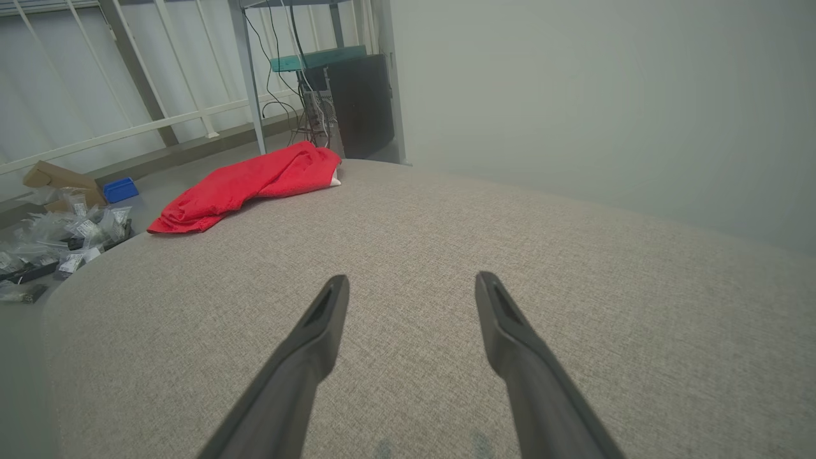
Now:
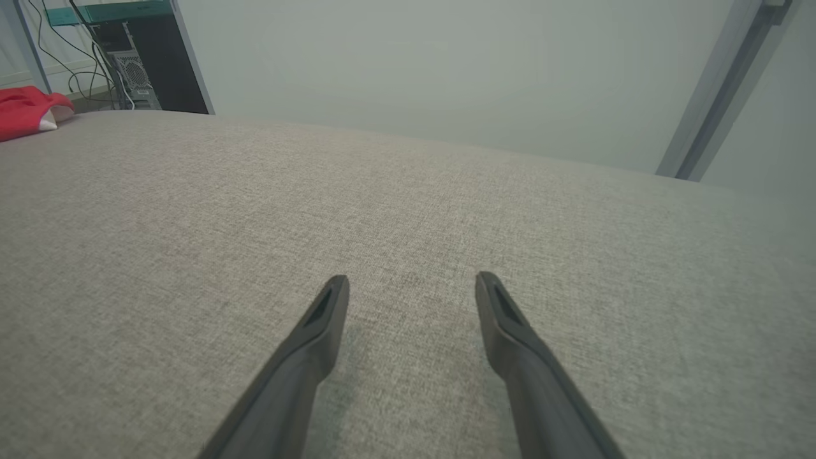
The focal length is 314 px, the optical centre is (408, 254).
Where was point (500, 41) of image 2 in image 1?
[751, 107]
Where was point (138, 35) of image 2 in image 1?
[333, 77]
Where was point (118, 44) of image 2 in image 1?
[318, 85]
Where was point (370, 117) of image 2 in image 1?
[565, 168]
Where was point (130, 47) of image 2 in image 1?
[326, 88]
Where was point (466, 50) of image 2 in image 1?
[704, 112]
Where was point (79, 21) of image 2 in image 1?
[296, 68]
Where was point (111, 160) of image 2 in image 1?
[425, 235]
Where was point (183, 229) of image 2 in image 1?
[573, 341]
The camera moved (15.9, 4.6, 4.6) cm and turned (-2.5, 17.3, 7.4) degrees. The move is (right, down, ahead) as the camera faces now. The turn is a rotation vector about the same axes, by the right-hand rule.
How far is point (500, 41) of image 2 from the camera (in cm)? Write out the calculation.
In image 1: (751, 107)
Lens distortion: too large to triangulate
Estimated depth ~ 45.6 cm
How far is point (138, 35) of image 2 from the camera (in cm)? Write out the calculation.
In image 1: (333, 77)
Lens distortion: too large to triangulate
Estimated depth ~ 96.3 cm
